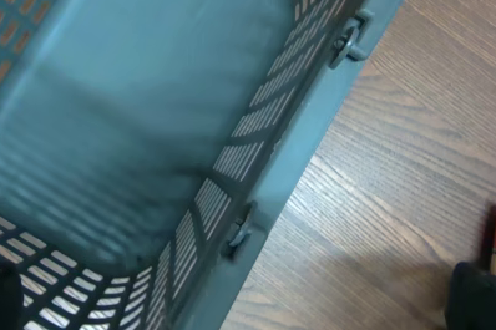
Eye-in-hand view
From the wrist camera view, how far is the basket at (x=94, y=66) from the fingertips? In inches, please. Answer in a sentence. The gap between the jaw tips and the basket is about 15.3 inches.
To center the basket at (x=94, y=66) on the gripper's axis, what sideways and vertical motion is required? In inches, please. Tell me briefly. Shift 5.7 inches to the left and 1.8 inches down.
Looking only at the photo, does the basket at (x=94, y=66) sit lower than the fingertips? No.
